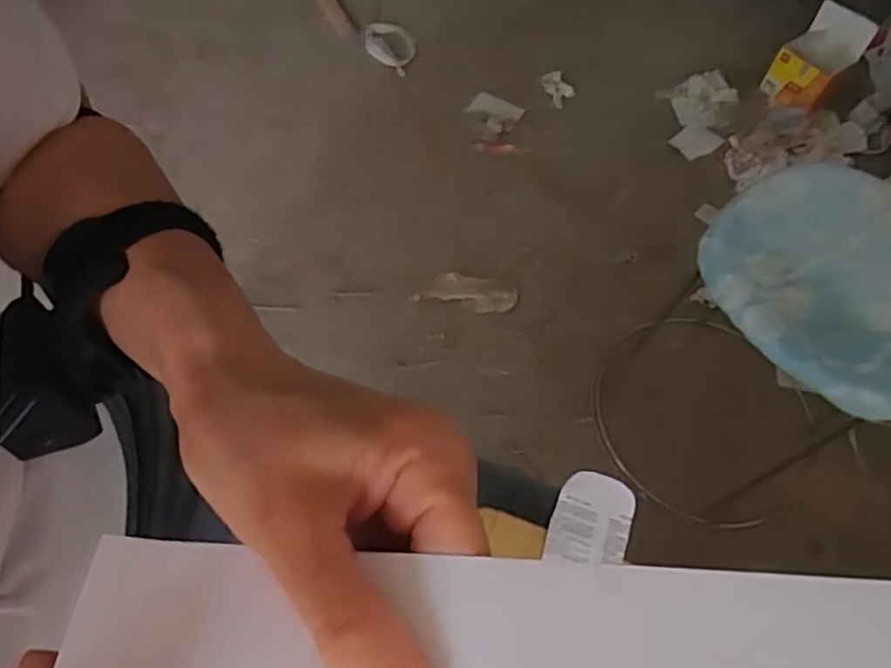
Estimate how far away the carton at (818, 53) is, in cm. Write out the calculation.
Endpoints: (857, 13), (773, 104)
Physical span ≈ 25.0 cm
Span in pixels = √((857 - 773)² + (104 - 13)²) = 124 px
Focal length ≈ 670 px
Depth = focal length × physical span / span in pixels = 670 × 25.0 / 124 = 135.1 cm
